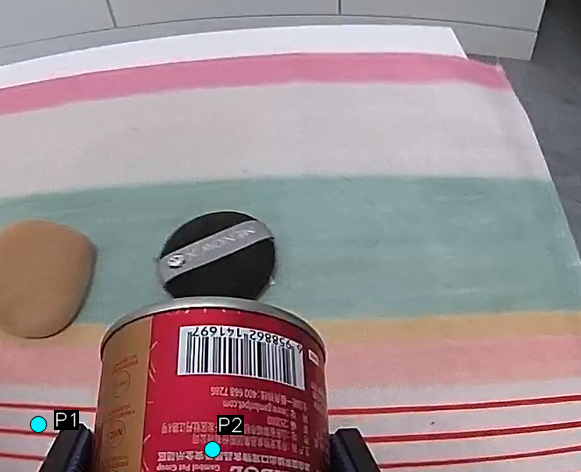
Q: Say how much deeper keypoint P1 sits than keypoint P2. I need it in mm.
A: around 126 millimeters
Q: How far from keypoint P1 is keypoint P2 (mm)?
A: around 168 millimeters
